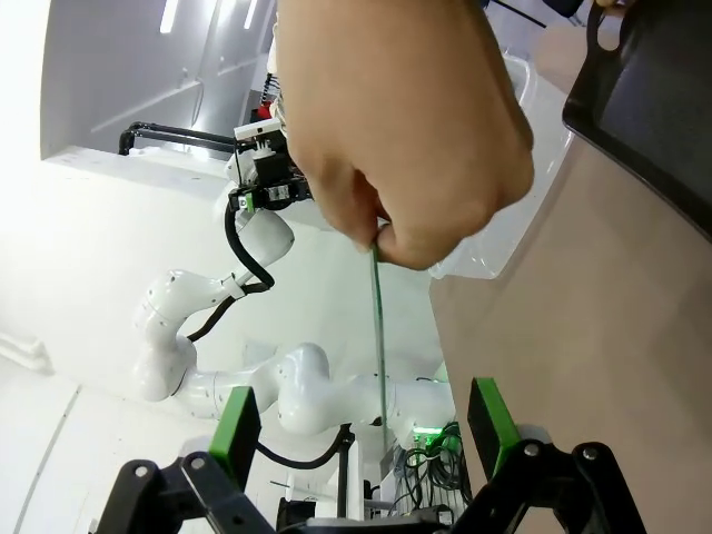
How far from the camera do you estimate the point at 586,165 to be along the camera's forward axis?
417 mm

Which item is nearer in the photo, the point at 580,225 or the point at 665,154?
the point at 665,154

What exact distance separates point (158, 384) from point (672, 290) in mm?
869

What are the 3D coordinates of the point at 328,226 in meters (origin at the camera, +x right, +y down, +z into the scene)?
(-0.127, -0.231, 1.841)

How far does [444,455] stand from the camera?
78.9 cm

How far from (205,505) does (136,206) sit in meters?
2.00

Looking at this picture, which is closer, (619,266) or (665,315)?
(665,315)

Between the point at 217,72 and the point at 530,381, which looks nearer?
the point at 530,381

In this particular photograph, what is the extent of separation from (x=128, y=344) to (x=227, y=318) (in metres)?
0.81

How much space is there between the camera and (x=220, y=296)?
0.80 m

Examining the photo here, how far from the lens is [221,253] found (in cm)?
188.3

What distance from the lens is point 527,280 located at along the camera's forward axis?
1.644 feet

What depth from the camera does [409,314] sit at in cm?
208.3

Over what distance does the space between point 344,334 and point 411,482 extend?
1274 mm

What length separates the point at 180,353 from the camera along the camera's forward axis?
834 mm

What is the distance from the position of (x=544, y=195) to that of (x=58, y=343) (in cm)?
312.1

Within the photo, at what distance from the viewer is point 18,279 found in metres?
2.01

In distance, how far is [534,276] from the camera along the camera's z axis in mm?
490

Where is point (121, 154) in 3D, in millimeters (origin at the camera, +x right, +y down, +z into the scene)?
(-1277, -666, 1857)

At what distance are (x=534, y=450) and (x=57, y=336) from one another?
314.0 centimetres

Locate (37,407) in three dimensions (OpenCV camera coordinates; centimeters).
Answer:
(-247.1, 101.7, 227.6)

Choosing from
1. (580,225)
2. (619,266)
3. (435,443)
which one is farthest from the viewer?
(435,443)

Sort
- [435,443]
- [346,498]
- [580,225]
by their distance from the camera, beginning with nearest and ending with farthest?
1. [580,225]
2. [435,443]
3. [346,498]
